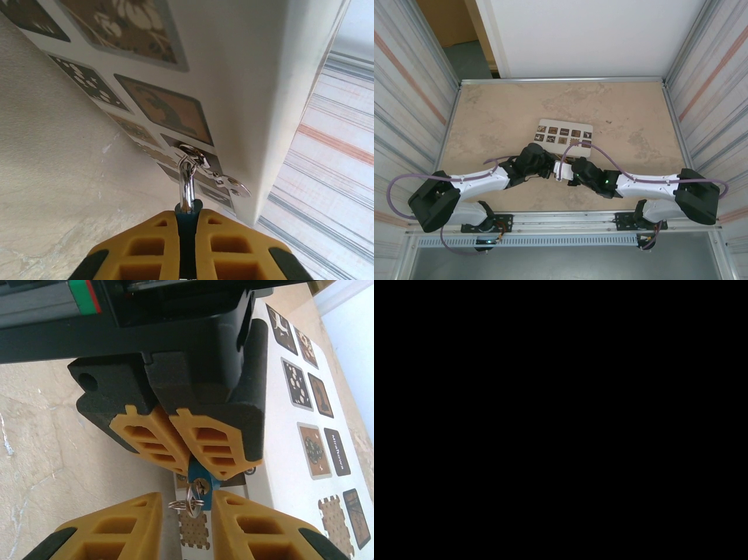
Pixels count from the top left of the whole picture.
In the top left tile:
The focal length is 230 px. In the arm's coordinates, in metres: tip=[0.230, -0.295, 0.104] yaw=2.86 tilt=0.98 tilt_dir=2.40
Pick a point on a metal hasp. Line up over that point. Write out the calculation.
Metal hasp: at (234, 185)
Going straight down, the gripper lands at: (64, 130)
Gap right in the picture ≈ 0.024 m
Gap up in the picture ≈ 0.003 m
Picture right, in the arm's axes = (cos(yaw), sin(yaw)) = (cos(2.86), sin(2.86)) = (-0.961, 0.278)
Picture up, in the arm's axes = (-sin(yaw), cos(yaw)) = (-0.278, -0.961)
Move = gap right × picture right + gap up × picture up = 0.024 × (-0.961, 0.278) + 0.003 × (-0.278, -0.961) = (-0.024, 0.004) m
Goal = tip + move = (0.230, -0.295) + (-0.024, 0.004) = (0.206, -0.291) m
Length of the move = √((-0.024)² + 0.004²) = 0.024 m
Lined up before moving (within 0.02 m)? 0.024 ≥ 0.02, so no
